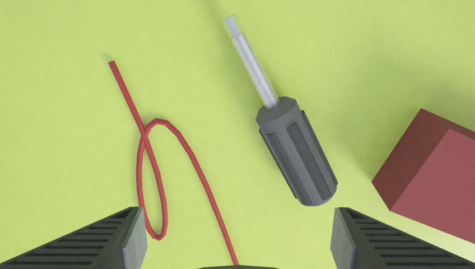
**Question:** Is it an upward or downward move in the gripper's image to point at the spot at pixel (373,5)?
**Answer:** up

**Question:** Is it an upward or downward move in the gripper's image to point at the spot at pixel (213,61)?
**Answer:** up

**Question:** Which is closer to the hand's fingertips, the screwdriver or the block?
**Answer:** screwdriver

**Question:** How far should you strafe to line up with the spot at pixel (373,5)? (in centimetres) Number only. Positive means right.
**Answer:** 6.9

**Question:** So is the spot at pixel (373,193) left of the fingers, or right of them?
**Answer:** right

